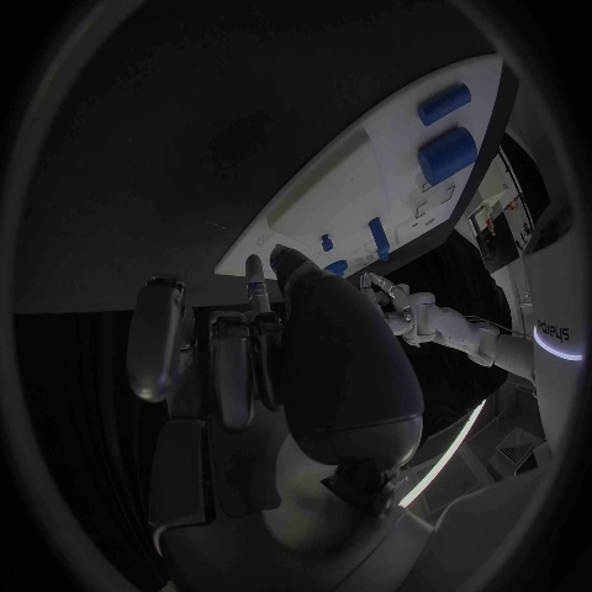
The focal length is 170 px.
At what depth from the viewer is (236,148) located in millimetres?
93

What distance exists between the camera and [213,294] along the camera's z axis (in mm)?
289

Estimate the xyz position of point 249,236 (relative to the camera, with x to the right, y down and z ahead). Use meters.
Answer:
(-0.046, -0.052, 0.171)

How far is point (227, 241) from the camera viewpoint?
0.17m

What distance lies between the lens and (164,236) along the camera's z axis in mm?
131

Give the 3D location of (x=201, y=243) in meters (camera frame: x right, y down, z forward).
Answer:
(-0.099, -0.046, 0.162)

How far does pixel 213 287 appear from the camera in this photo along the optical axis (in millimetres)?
265

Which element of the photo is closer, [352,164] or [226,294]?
[352,164]

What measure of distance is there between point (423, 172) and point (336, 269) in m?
0.23

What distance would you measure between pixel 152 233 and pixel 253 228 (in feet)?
0.34

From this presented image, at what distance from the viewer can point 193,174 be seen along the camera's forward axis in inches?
3.77

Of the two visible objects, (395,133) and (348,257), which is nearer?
(395,133)

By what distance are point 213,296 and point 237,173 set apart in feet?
0.76

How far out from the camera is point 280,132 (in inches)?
3.63

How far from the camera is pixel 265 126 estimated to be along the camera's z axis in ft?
0.28

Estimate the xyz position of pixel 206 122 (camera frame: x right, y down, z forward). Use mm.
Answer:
(-51, -83, 71)

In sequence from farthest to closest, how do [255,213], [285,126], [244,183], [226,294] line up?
1. [226,294]
2. [255,213]
3. [244,183]
4. [285,126]

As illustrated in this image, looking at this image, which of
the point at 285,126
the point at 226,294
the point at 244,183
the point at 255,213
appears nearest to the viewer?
the point at 285,126

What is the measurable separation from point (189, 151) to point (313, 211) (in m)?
0.11

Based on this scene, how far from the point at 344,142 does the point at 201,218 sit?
13.2 cm

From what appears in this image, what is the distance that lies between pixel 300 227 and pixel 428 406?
132.4 cm

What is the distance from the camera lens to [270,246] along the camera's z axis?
0.661 ft

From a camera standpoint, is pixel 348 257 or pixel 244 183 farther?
pixel 348 257
